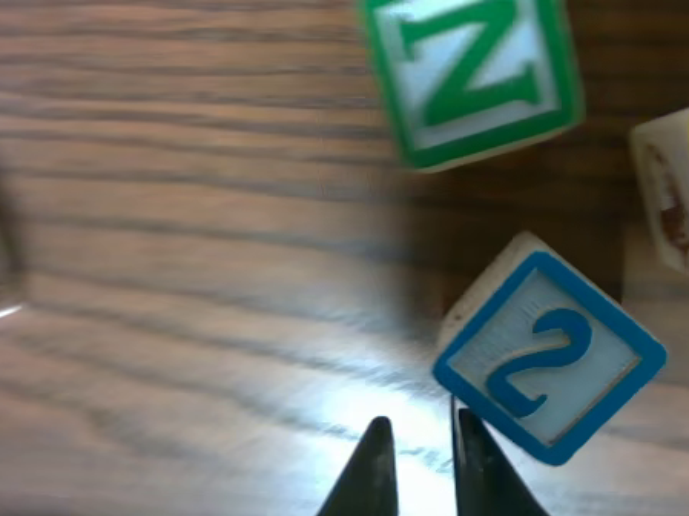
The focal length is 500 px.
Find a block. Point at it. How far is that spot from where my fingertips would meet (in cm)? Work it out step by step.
Where the fingertips would meet: pixel (408, 457), depth ≈ 9.5 cm
Block: pixel (473, 56), depth ≈ 7.7 cm
Forward = object depth - fingertip depth = 7.7 - 9.5 = -1.8 cm
Right of the fingertips ≈ 1.0 cm
Down from the fingertips ≈ -6.9 cm
Total distance = √(forward² + right² + down²) = √((-1.8)² + 1.0² + (-6.9)²) = 7.2 cm
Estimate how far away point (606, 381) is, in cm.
8.5
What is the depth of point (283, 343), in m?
0.124
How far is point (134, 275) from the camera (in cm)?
12.6
